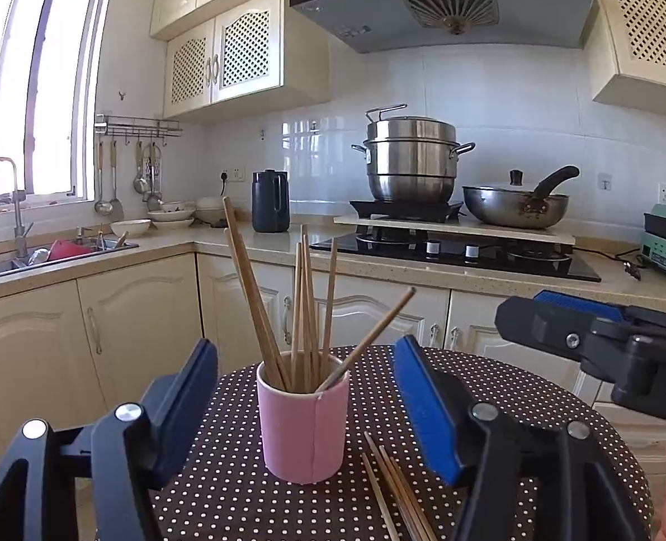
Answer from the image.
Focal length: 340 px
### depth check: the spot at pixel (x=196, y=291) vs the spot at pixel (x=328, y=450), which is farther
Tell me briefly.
The spot at pixel (x=196, y=291) is more distant.

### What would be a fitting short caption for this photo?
Robot grippers near a cup of chopsticks

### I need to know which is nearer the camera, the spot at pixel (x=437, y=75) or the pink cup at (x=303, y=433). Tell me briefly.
The pink cup at (x=303, y=433) is in front.

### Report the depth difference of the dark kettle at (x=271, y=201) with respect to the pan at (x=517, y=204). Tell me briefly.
48.3 cm more distance.

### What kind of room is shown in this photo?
A home kitchen

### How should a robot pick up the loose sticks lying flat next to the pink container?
Grip them gently around the middle and lift them without knocking the container over.

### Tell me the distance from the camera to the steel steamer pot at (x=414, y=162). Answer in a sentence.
The camera is 89.9 cm from the steel steamer pot at (x=414, y=162).

